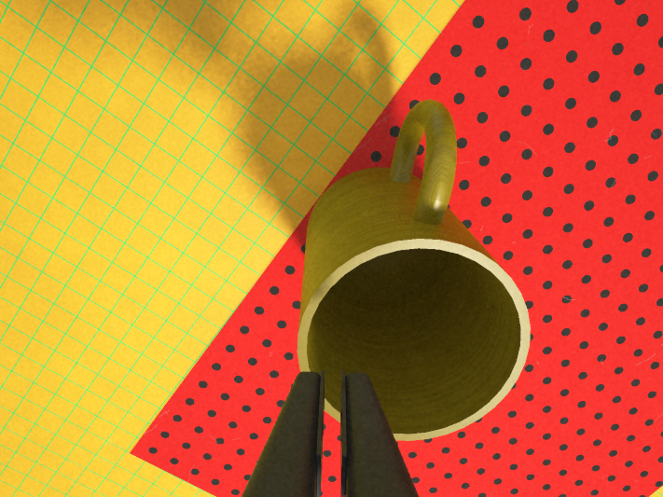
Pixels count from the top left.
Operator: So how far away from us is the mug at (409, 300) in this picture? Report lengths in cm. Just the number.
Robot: 25.2
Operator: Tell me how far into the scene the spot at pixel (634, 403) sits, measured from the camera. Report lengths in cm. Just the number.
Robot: 29.5
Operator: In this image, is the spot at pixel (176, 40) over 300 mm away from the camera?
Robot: no
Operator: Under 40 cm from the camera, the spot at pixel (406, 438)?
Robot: yes
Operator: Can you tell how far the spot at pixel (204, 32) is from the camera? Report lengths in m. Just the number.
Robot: 0.218
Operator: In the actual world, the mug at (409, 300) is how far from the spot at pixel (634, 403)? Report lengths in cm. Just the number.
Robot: 16.5
